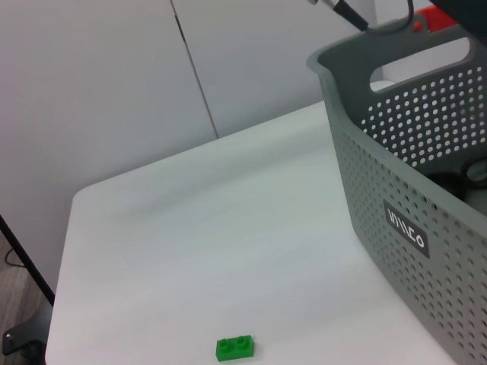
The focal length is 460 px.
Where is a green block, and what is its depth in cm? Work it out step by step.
Position in the image: (234, 347)
Opposite edges: (216, 351), (254, 345)
Size in pixels = √((254 − 216)² + (351 − 345)²) = 38 px
Real size ≈ 3.3 cm
Depth = focal length × real size ÷ size in pixels = 460 × 3.3 ÷ 38 = 39.9 cm
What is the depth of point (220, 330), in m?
0.431
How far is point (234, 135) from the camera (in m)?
0.798
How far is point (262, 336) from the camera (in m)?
0.411
